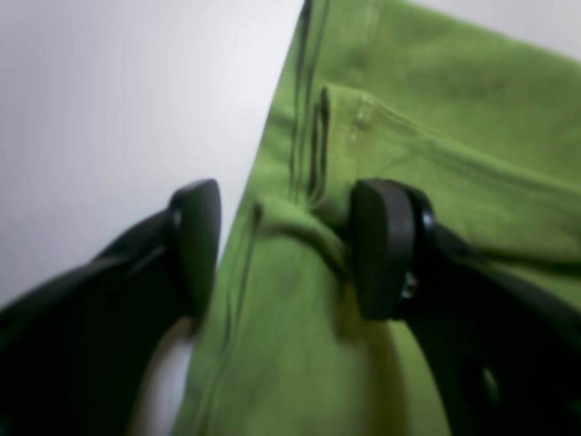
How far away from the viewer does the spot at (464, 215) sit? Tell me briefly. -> Around 13.0 cm.
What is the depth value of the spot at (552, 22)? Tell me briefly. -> About 15.6 cm from the camera.
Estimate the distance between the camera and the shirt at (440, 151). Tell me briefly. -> Somewhere near 13.1 cm.
